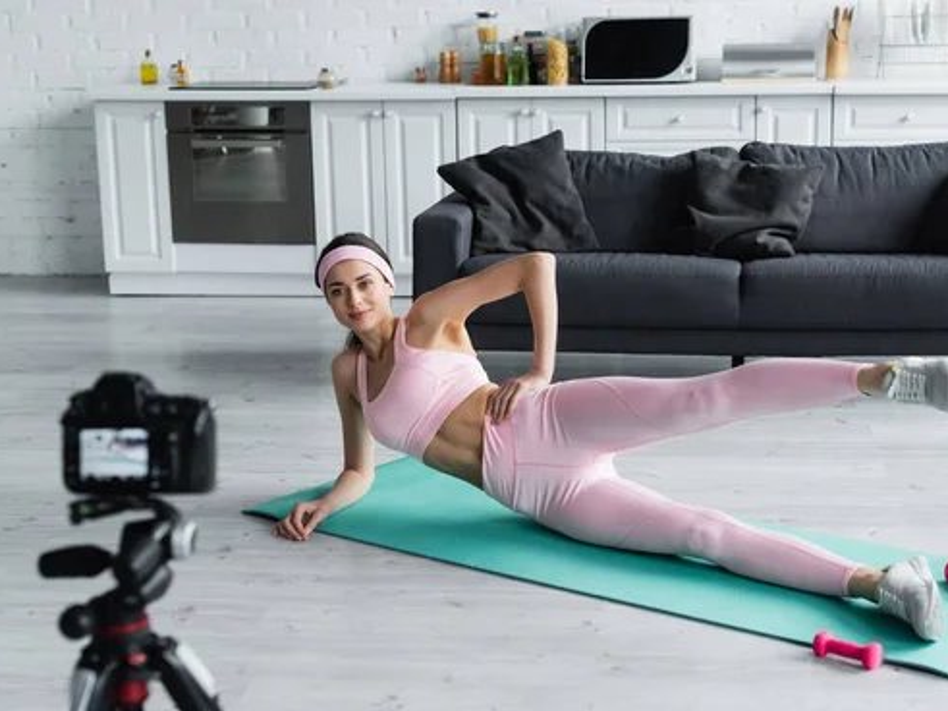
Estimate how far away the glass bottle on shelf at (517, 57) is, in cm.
634.4
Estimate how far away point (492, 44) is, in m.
6.430
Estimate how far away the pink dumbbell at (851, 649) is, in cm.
260.0
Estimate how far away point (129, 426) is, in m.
1.370
